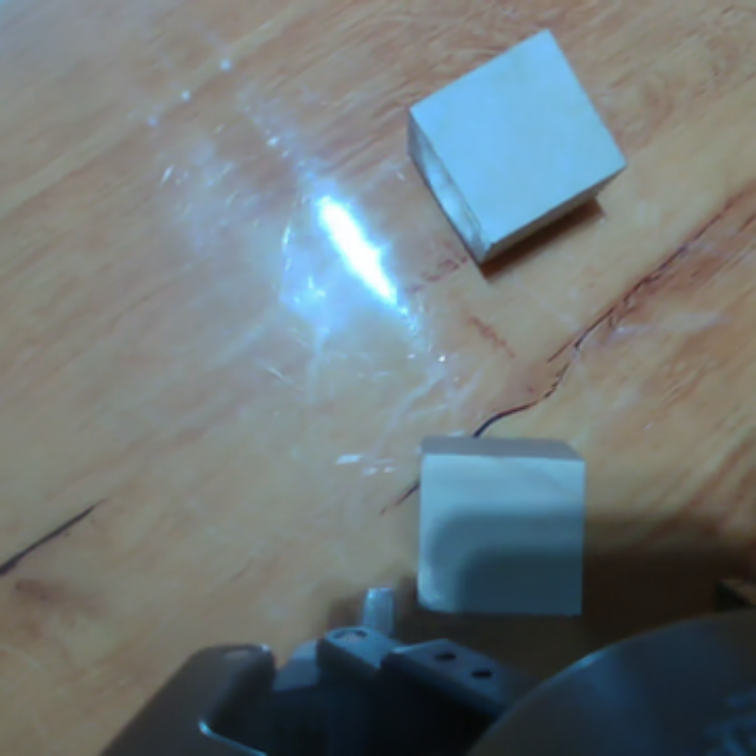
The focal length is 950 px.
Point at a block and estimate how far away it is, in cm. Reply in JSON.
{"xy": [513, 148], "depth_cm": 28.6}
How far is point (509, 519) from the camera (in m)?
0.287
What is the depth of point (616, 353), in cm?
33.7
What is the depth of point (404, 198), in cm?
33.7
